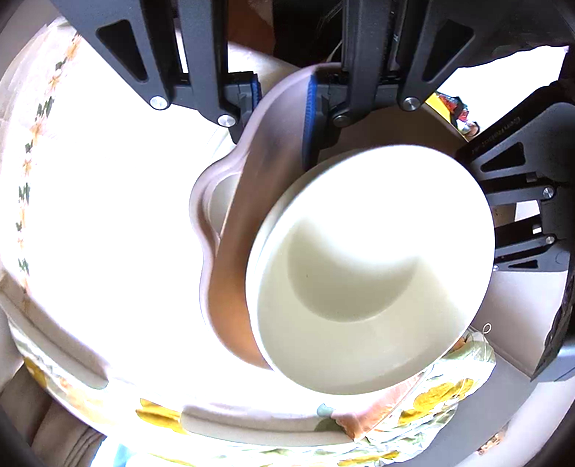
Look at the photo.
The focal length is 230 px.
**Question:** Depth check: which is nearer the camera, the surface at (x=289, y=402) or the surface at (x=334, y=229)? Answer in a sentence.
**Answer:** Looking at the surface at (x=289, y=402) and the surface at (x=334, y=229), the camera sits closer to the surface at (x=334, y=229).

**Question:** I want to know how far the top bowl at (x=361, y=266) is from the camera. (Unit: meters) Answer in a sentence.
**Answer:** The image puts the top bowl at (x=361, y=266) at a depth of 0.123 m.

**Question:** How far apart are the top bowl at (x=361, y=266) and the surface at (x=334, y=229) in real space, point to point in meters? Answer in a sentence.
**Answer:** Between the top bowl at (x=361, y=266) and the surface at (x=334, y=229), the distance is 0.029 m.

